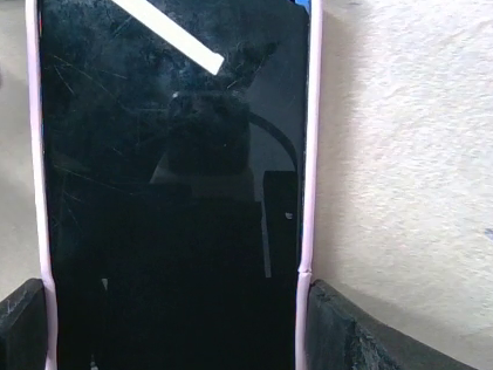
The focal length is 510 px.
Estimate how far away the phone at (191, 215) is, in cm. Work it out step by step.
Actual size ≈ 7.3 cm
Edge pixels: (38, 215), (312, 215)
Size in the image = 312 - 38 = 274 px
Distance = focal length · actual size / size in the image = 510 · 7.3 / 274 = 13.6 cm
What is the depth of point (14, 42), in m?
0.211
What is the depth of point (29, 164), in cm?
21.3
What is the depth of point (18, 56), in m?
0.210
